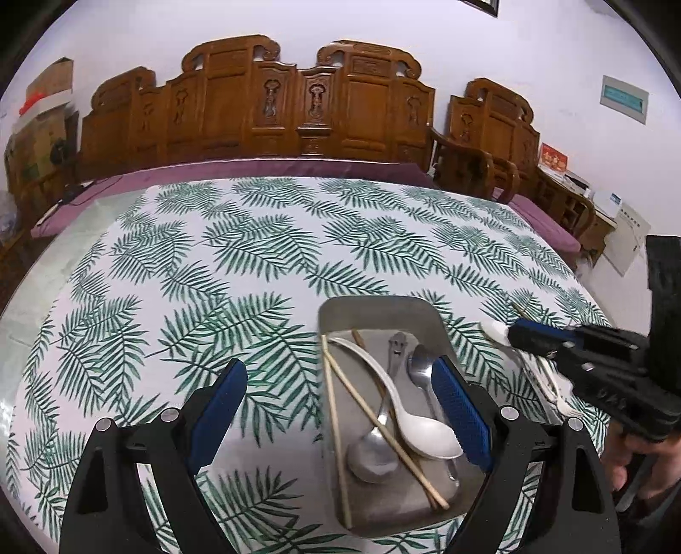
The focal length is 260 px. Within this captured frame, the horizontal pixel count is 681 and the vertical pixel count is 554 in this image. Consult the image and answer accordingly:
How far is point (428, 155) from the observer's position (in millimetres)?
1160

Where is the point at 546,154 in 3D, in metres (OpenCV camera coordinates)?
(1.375, -0.904, 1.155)

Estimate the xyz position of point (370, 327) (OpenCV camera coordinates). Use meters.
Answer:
(0.033, 0.042, 0.287)

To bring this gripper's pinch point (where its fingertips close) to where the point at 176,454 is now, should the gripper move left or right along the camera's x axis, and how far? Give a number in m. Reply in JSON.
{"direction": "left", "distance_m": 0.047}

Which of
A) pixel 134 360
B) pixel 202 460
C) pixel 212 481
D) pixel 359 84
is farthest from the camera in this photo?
pixel 359 84

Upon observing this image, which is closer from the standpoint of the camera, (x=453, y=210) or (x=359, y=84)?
(x=453, y=210)

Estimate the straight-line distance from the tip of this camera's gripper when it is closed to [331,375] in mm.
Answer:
121

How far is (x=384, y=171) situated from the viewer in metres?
1.071

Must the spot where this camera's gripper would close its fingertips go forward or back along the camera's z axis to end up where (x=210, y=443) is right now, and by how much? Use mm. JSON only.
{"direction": "back", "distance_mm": 59}

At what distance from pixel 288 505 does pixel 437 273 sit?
0.360 metres

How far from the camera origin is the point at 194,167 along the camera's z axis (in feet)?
3.207

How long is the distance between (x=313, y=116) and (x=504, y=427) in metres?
1.319

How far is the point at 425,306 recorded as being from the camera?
260 millimetres

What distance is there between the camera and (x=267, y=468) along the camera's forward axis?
0.173 m

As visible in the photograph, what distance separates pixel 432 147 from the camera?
112.2 cm

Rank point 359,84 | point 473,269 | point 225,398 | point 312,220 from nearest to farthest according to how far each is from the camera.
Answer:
1. point 225,398
2. point 473,269
3. point 312,220
4. point 359,84

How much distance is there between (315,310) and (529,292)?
1.253 ft

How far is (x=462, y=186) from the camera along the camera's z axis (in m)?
0.870

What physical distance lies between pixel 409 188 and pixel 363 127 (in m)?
0.689

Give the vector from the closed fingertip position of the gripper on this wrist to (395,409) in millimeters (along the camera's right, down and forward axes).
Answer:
(48, 69, 78)

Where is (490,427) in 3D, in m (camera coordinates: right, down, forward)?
(0.049, 0.045, 0.067)

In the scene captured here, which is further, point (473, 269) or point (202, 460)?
point (473, 269)

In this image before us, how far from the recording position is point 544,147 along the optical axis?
1137mm

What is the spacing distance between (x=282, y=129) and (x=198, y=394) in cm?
127.6

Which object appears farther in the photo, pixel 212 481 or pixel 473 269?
pixel 473 269

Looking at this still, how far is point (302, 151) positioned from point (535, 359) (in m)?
1.214

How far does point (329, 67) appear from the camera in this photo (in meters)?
0.916
